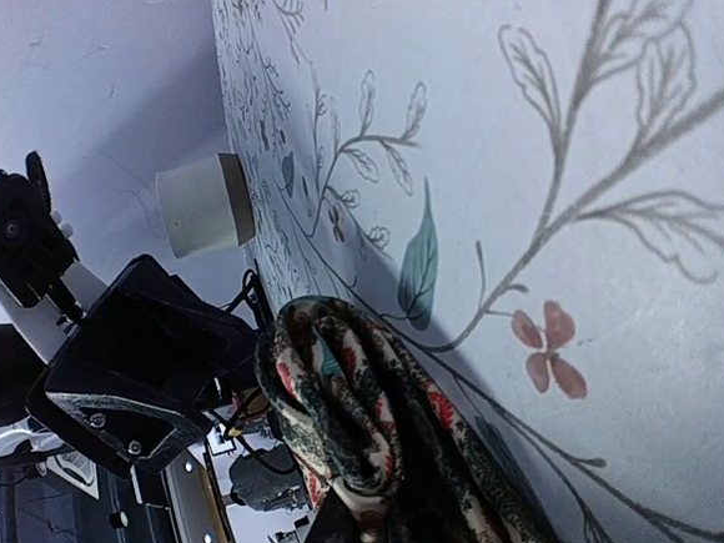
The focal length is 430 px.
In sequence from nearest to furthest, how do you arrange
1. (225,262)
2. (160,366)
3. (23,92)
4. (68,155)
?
1. (160,366)
2. (23,92)
3. (68,155)
4. (225,262)

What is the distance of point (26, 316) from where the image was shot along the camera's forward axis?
16.9 centimetres

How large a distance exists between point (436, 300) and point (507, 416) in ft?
0.08

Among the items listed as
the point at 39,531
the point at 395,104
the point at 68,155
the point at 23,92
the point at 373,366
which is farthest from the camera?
the point at 39,531

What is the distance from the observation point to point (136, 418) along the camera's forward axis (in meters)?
0.16

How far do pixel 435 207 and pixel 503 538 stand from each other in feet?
0.19

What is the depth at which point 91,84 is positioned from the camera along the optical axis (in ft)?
1.26

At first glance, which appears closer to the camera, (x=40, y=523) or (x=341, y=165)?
(x=341, y=165)

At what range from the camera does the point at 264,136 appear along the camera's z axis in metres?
0.21

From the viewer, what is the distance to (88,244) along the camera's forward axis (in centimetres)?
50.6

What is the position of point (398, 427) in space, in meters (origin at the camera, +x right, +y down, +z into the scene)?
(0.008, 0.034, 0.088)

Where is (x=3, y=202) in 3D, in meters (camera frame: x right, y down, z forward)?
(-0.144, -0.028, 0.127)

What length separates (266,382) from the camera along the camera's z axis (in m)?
0.10

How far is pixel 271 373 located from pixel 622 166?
0.09 meters

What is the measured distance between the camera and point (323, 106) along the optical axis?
0.11 m

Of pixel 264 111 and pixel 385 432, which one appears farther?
pixel 264 111

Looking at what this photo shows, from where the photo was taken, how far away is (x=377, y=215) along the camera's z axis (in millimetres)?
95

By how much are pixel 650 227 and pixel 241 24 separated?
0.770ft

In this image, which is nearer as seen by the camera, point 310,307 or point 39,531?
point 310,307

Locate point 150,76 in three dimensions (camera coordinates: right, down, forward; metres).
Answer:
(-0.241, -0.222, 0.410)

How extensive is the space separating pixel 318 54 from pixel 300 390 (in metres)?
0.08

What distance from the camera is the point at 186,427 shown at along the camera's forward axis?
0.13 m

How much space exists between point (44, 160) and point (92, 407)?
1.396 feet
